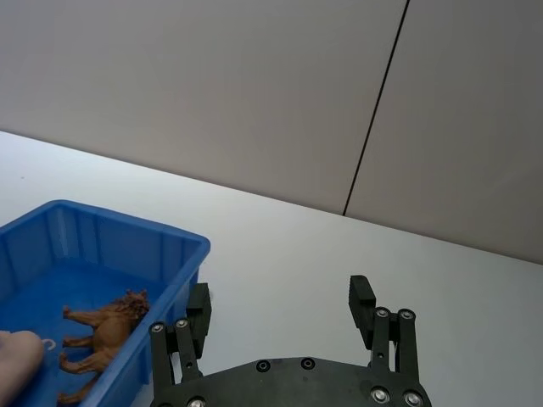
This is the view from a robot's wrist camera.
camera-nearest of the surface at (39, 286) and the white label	no white label in this image
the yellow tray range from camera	not in this picture
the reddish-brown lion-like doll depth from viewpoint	26.6 centimeters
